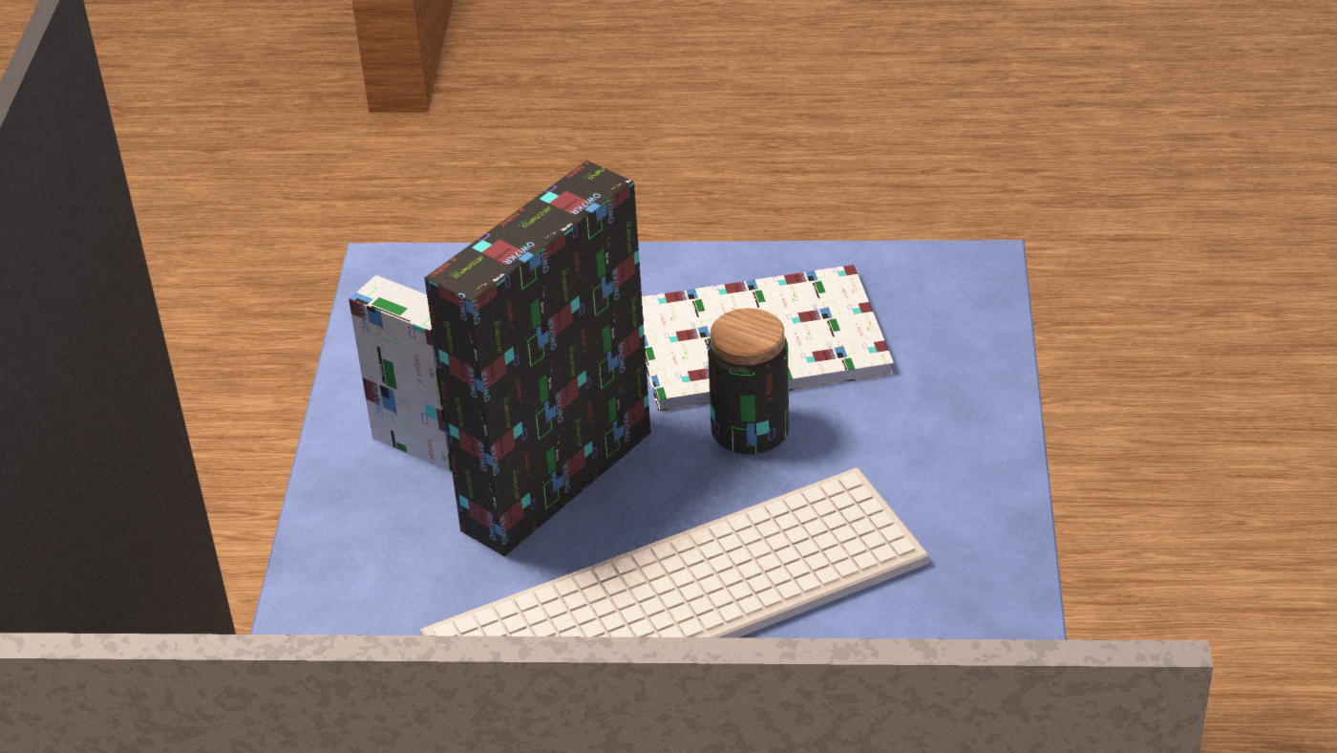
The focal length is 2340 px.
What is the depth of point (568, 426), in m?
2.10
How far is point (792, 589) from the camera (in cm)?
203.8
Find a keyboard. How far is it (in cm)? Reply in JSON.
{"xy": [719, 572], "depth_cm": 206.1}
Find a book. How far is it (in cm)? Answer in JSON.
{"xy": [809, 315], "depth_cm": 232.4}
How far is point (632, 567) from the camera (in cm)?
206.7
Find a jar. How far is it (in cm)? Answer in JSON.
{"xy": [749, 380], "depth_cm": 212.9}
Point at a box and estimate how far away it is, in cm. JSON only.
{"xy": [541, 354], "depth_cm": 202.6}
